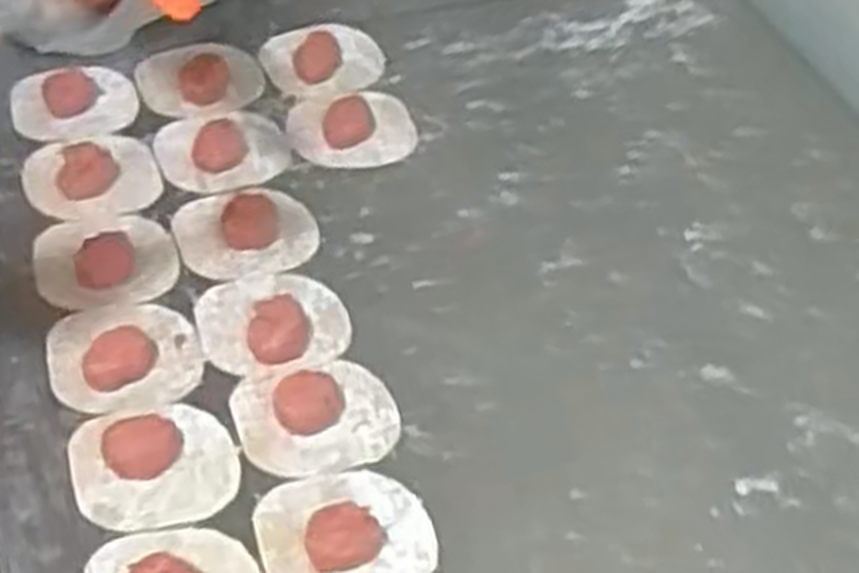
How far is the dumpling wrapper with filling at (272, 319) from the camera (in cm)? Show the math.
Edge pixels: (199, 340), (347, 309)
Real size ≈ 8.8 cm
Size in pixels = √((347 - 199)² + (340 - 309)²) = 151 px
Focal length ≈ 1250 px
Depth = focal length × real size / size in pixels = 1250 × 8.8 / 151 = 72.8 cm
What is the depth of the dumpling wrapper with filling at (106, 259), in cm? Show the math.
Edge pixels: (33, 274), (178, 254)
Real size ≈ 9.0 cm
Size in pixels = √((178 - 33)² + (274 - 254)²) = 146 px
Depth = focal length × real size / size in pixels = 1250 × 9.0 / 146 = 77.1 cm
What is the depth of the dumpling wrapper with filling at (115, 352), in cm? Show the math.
Edge pixels: (45, 359), (204, 359)
Real size ≈ 9.1 cm
Size in pixels = 204 - 45 = 159 px
Depth = focal length × real size / size in pixels = 1250 × 9.1 / 159 = 71.5 cm
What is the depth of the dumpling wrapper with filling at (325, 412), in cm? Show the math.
Edge pixels: (234, 433), (396, 405)
Real size ≈ 9.0 cm
Size in pixels = √((396 - 234)² + (433 - 405)²) = 164 px
Depth = focal length × real size / size in pixels = 1250 × 9.0 / 164 = 68.6 cm
